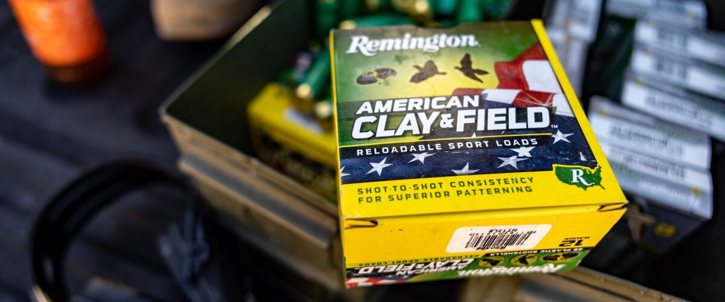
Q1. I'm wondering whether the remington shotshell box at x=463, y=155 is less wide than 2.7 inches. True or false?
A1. False

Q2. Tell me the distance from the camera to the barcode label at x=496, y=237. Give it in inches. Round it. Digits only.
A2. 9

